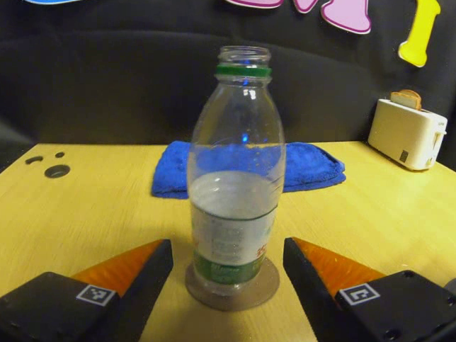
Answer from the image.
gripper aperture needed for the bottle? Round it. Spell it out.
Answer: Five centimetres.
